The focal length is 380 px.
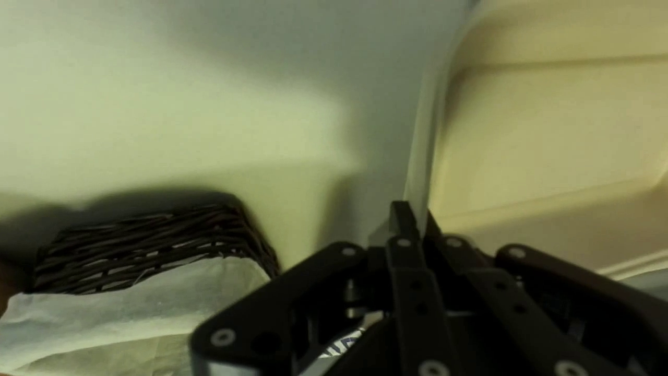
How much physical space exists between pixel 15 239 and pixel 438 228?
0.272 metres

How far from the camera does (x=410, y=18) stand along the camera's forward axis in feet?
0.531

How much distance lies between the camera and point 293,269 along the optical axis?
0.370ft

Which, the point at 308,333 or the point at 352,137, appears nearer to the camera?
the point at 308,333

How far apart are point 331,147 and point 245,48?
77 mm

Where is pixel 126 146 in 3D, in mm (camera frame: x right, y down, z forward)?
(-110, -23, 199)

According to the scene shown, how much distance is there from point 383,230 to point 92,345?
0.656 feet

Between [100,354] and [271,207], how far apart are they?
154 millimetres

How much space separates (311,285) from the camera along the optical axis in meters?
0.104

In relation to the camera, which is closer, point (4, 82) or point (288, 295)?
point (288, 295)

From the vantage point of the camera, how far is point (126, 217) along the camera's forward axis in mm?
247

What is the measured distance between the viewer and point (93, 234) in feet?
0.794

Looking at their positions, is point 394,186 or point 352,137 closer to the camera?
point 352,137

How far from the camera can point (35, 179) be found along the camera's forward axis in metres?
0.210

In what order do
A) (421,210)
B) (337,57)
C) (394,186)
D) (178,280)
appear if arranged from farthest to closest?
(394,186), (178,280), (337,57), (421,210)

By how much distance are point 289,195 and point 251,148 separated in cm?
5.1

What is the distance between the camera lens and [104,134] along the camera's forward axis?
0.625 ft

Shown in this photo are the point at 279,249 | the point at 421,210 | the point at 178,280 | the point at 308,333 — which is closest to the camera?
the point at 308,333

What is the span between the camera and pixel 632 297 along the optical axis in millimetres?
100

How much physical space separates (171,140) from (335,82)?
0.298 ft

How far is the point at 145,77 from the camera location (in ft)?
0.550

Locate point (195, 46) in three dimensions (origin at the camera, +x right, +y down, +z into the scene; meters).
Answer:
(-0.059, -0.060, 0.159)

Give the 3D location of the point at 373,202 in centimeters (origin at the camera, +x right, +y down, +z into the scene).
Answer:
(2.6, 0.9, 27.3)
